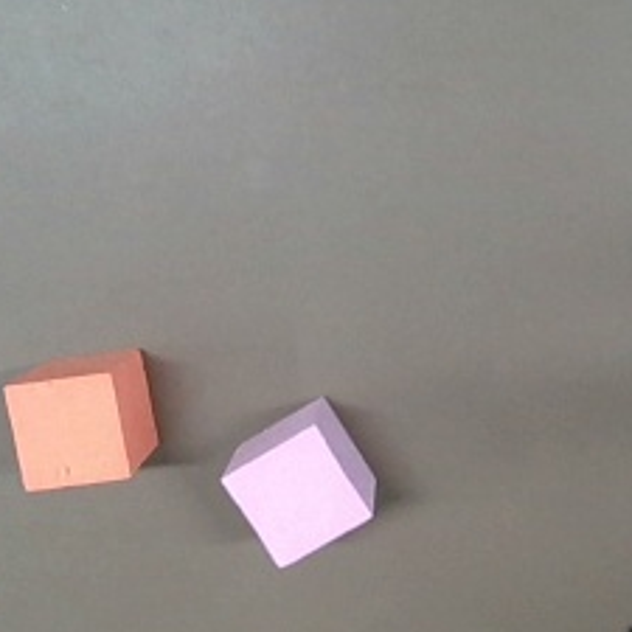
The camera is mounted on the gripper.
the orange block @ x=80, y=414 span across:
76 millimetres.
distance from camera to the purple block @ x=299, y=478:
579 millimetres.
the purple block @ x=299, y=478–the orange block @ x=80, y=414 distance:
122 millimetres.
measured depth of the orange block @ x=80, y=414:
581 millimetres.
